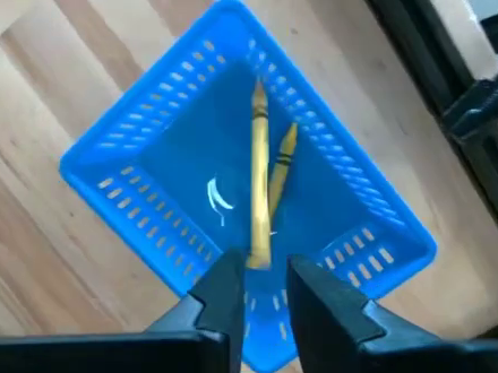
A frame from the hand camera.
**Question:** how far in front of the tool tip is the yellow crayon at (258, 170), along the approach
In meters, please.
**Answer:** around 0.101 m

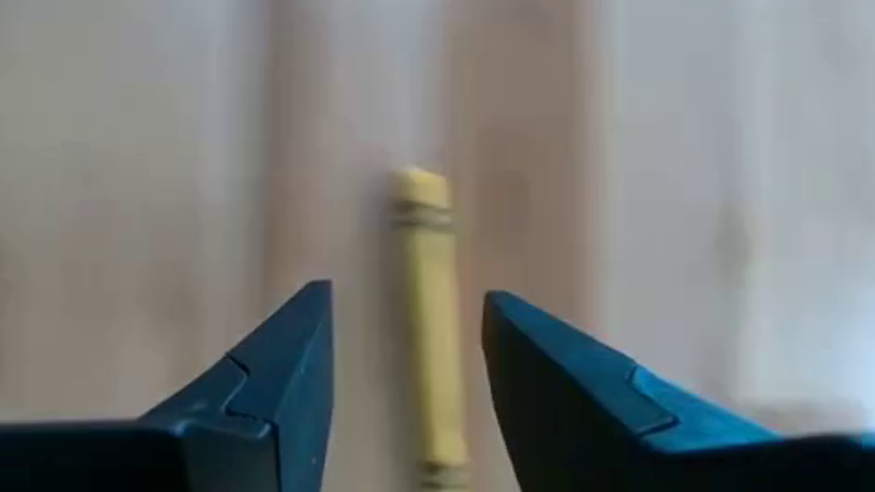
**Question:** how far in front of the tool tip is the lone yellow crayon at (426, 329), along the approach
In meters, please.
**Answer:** around 0.032 m

